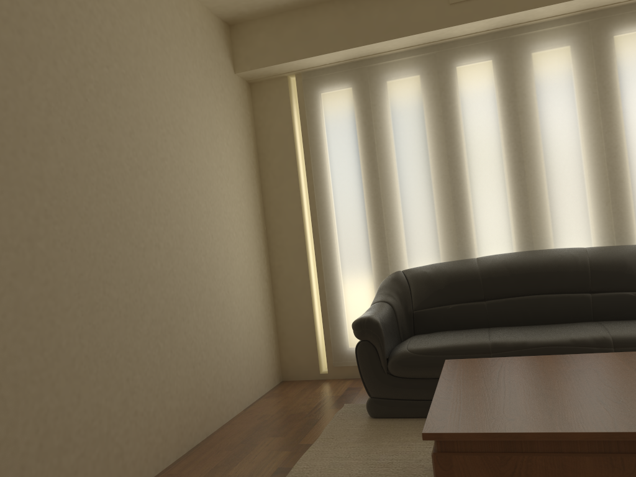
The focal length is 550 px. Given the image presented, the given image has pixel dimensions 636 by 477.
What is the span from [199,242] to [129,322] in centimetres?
91

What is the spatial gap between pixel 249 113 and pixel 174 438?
2713mm

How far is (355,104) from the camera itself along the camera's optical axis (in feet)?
14.8

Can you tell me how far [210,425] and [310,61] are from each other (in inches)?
111

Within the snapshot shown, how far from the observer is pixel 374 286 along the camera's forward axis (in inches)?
177

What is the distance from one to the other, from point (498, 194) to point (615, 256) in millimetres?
929

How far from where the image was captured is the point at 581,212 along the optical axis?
403 centimetres

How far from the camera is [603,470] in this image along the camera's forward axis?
1.66 metres

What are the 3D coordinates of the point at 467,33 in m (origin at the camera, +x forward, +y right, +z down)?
(4.17, 1.13, -1.55)

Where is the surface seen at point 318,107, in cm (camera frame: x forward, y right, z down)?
(460, 0, -109)

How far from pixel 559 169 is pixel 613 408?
8.54 ft

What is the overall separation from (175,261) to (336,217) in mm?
1617

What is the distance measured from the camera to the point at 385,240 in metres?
4.45

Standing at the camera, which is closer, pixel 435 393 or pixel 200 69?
pixel 435 393

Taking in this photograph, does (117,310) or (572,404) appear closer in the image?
(572,404)

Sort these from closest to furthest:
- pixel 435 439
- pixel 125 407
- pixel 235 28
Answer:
pixel 435 439
pixel 125 407
pixel 235 28

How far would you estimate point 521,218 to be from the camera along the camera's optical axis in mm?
4146

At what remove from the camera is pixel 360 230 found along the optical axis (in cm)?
451

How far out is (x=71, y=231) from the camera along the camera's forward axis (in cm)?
255

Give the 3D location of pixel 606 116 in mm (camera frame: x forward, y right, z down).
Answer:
(3963, 2076, -878)

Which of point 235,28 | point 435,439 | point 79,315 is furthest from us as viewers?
point 235,28

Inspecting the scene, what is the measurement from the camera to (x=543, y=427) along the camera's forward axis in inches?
68.1

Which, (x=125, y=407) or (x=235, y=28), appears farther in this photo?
(x=235, y=28)
